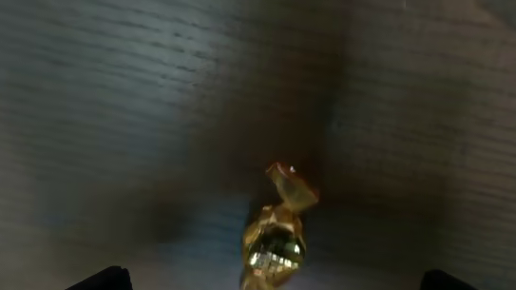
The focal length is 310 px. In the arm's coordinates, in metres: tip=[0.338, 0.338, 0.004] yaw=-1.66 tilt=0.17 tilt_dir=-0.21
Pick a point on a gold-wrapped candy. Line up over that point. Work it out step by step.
Gold-wrapped candy: at (274, 248)
Where the gripper would land: (278, 268)
Gap right in the image ≈ -0.002 m
Gap up in the image ≈ 0.007 m
Image right, in the arm's axes = (cos(yaw), sin(yaw)) = (cos(-1.66), sin(-1.66)) = (-0.089, -0.996)
Image up, in the arm's axes = (-sin(yaw), cos(yaw)) = (0.996, -0.089)
Move = gap right · image right + gap up · image up = -0.002 · (-0.089, -0.996) + 0.007 · (0.996, -0.089) = (0.007, 0.001) m
Target = tip + move = (0.338, 0.338) + (0.007, 0.001) = (0.345, 0.339) m
Distance to move = √(0.007² + 0.001²) = 0.007 m
Lined up before the move (within 0.02 m)? 0.007 < 0.02, so yes
